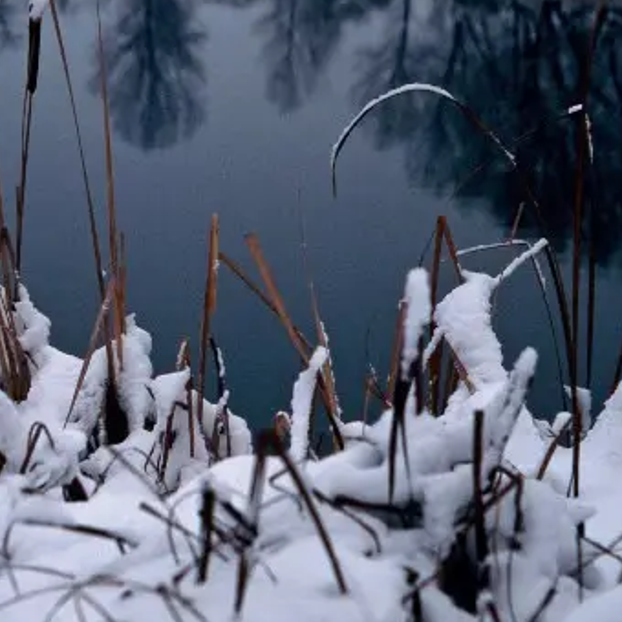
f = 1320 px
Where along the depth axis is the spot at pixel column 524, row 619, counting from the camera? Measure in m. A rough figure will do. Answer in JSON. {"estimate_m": 1.93}
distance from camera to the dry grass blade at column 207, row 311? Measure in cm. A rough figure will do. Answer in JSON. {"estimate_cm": 218}
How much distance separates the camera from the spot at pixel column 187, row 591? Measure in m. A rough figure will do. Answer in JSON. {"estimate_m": 1.93}
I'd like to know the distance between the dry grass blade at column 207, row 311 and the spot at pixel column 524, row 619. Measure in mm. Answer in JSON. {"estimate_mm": 672}
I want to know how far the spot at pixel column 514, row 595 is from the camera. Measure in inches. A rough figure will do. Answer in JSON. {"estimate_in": 76}
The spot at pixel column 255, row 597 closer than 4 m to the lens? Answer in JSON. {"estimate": true}
